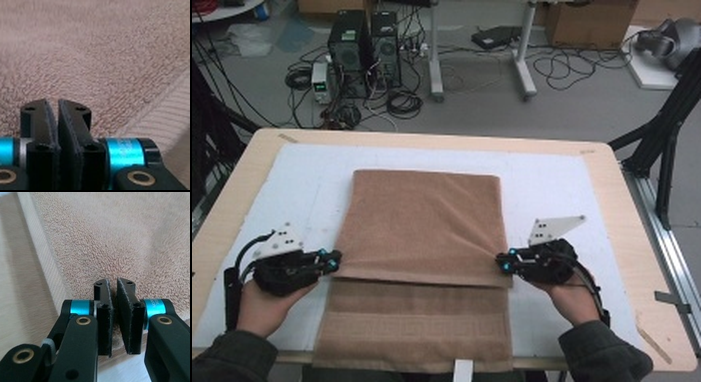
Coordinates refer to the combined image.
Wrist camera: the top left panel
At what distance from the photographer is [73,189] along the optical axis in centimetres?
8.2

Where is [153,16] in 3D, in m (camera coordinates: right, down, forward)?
(0.039, -0.055, 0.239)

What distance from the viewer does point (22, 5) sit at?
0.235m

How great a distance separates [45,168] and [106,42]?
14.9 centimetres

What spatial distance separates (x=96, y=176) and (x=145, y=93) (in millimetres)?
109

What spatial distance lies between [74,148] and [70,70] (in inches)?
4.55

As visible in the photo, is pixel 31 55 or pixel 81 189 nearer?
pixel 81 189

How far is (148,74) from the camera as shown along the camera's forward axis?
0.196 meters

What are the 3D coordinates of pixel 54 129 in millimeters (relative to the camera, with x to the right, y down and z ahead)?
(-13, 11, 97)

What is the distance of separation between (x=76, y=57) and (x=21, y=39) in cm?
3.9

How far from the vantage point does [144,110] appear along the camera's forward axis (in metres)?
0.174

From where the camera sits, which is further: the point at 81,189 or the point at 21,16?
the point at 21,16

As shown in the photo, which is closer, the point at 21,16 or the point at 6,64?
the point at 6,64

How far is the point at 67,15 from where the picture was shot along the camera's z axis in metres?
0.236

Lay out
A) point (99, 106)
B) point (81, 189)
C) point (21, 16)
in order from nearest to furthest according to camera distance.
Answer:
point (81, 189), point (99, 106), point (21, 16)

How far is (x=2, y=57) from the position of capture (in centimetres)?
18.8

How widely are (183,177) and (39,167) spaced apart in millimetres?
135

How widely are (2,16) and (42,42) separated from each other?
0.041m

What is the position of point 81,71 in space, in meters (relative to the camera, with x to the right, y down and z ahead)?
(-0.009, -0.014, 0.195)

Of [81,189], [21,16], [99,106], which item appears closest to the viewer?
[81,189]

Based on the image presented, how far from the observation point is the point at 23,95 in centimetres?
17.1

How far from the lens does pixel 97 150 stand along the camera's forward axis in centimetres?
8.2

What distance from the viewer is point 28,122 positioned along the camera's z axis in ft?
0.344
